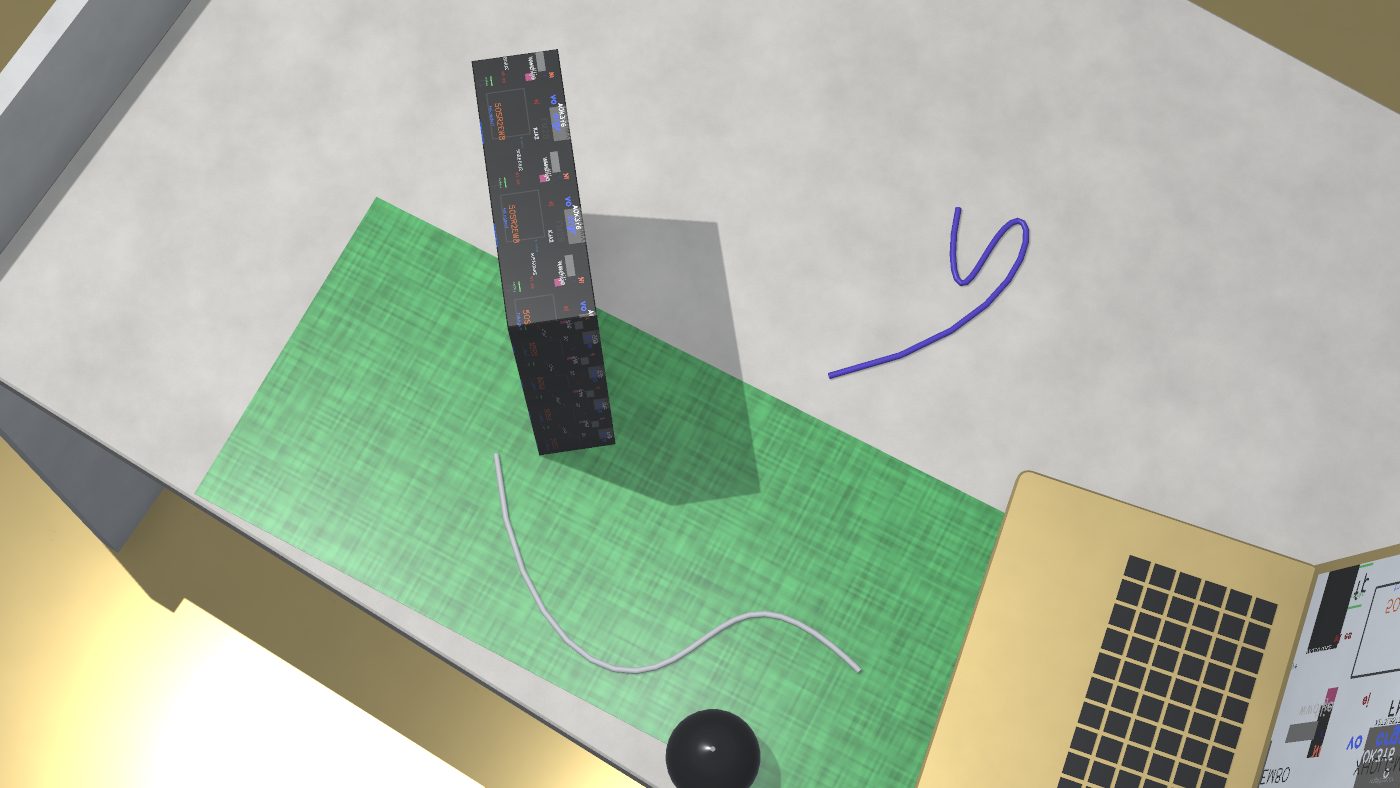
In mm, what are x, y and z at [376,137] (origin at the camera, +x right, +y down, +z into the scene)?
(-250, -198, 1945)

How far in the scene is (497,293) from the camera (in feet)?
6.25

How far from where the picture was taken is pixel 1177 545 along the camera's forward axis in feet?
6.00

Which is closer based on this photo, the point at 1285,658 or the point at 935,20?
the point at 1285,658

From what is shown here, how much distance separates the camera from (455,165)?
6.357 feet

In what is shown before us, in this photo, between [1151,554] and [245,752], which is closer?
[1151,554]

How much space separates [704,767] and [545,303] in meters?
0.36

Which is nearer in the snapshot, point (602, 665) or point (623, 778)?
point (602, 665)

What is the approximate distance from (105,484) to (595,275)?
68.7cm

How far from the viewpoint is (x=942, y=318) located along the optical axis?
1.90m

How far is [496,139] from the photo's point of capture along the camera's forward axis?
1.63 m

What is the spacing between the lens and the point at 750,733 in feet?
5.75

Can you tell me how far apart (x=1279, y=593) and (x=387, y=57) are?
2.596 feet

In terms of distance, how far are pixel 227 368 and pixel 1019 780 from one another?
0.66 m

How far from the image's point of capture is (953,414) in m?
1.87

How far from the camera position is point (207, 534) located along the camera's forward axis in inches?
98.47

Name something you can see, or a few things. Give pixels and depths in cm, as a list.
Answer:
- box (543, 250): 160.5 cm

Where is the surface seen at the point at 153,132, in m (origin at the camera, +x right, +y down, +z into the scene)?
(-0.423, -0.202, 1.948)
